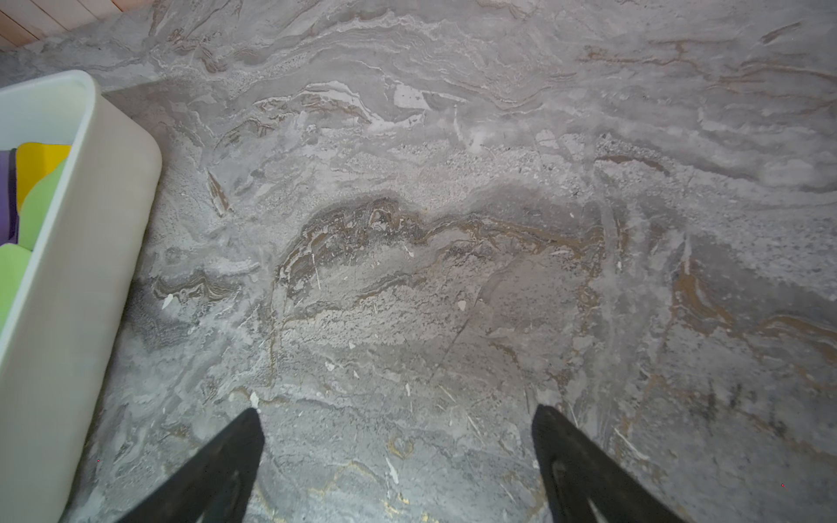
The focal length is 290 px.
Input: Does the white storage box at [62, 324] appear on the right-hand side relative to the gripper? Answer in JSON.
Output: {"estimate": false}
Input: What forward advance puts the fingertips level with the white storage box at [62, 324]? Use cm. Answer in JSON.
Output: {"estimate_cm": 9.2}
